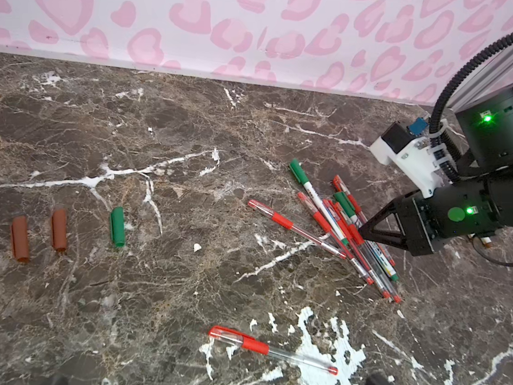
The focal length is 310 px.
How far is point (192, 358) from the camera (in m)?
0.302
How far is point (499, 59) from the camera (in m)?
0.691
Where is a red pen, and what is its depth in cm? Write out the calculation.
Position in the image: (222, 333)
Endpoints: (210, 329), (337, 373)
Span in pixels = √((337 − 210)² + (373 − 329)²) = 134 px
Real span ≈ 14.9 cm
Distance from the camera = focal length × real span / span in pixels = 310 × 14.9 / 134 = 34.5 cm
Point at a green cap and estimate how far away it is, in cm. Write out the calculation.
Position in the image: (116, 219)
Endpoints: (116, 207), (118, 247)
Span in pixels = √((118 − 116)² + (247 − 207)²) = 40 px
Real span ≈ 4.2 cm
Distance from the camera = focal length × real span / span in pixels = 310 × 4.2 / 40 = 32.5 cm
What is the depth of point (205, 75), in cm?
52.4
